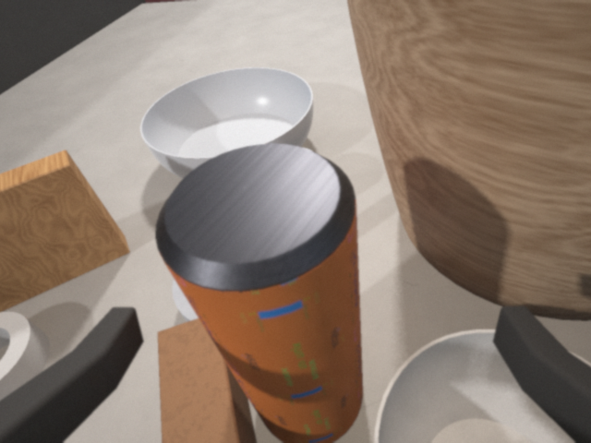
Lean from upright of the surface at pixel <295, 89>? approximately 9 deg
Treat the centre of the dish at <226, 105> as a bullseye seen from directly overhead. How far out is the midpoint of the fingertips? approximately 24.6 cm
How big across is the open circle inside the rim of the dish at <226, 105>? approximately 14.1 cm
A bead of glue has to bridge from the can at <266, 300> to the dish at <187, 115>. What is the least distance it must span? approximately 12.8 cm
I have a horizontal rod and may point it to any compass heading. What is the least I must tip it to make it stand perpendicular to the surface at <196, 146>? approximately 90 deg
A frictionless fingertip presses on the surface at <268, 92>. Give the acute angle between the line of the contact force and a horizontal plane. approximately 22 deg
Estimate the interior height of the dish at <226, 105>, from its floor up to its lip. approximately 3.9 cm
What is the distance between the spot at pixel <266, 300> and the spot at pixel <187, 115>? approximately 32.5 cm
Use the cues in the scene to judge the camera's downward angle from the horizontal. approximately 45 deg
